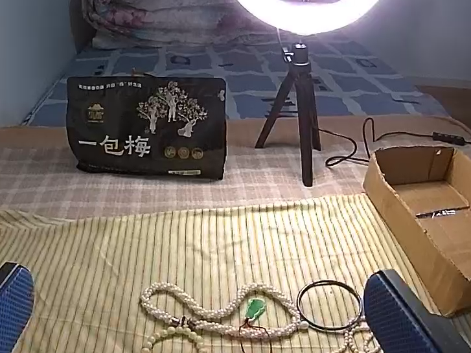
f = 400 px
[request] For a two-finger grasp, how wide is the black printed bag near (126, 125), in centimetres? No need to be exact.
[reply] 14cm
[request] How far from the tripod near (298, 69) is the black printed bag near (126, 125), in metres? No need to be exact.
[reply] 0.26m
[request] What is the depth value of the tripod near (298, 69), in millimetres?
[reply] 552mm
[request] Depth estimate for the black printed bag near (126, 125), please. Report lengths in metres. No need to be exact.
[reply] 0.57m
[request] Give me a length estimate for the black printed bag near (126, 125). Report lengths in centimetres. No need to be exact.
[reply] 24cm
